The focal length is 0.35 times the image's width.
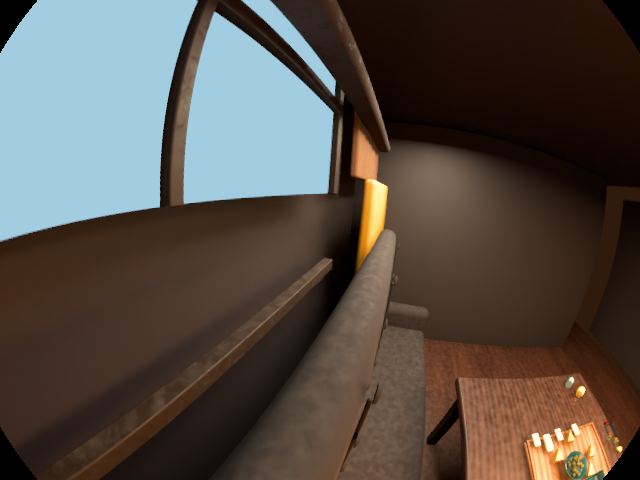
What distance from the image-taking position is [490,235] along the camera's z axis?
2.029 meters

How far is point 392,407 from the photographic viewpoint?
47.80 inches

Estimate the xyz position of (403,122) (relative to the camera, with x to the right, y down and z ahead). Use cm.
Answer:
(102.0, -143.5, 233.9)

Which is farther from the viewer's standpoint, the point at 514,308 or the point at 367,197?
the point at 514,308

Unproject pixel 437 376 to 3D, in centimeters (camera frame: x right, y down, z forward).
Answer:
(126.6, 147.1, 186.1)

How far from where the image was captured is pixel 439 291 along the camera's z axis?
7.783 ft

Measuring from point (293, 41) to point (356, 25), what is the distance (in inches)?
22.81

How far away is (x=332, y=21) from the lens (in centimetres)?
32.9

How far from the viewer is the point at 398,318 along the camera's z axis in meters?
2.200

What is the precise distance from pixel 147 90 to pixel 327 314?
223.1 centimetres

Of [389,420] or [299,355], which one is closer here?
[389,420]

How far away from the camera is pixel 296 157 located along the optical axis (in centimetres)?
70.9

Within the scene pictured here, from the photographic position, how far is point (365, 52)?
101.7cm

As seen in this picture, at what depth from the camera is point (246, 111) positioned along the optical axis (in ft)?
1.435

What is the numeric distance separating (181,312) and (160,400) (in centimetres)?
30.6

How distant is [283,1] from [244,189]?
441mm

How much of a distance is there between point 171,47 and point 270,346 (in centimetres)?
127.1

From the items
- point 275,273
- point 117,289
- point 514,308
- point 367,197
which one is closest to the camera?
point 117,289

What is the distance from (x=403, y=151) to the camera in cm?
221.3

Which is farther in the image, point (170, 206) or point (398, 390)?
point (398, 390)

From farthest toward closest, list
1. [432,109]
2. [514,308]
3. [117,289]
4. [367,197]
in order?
1. [514,308]
2. [432,109]
3. [367,197]
4. [117,289]

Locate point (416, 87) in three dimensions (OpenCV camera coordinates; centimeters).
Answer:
(76.6, -121.0, 136.9)

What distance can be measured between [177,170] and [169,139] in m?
0.052
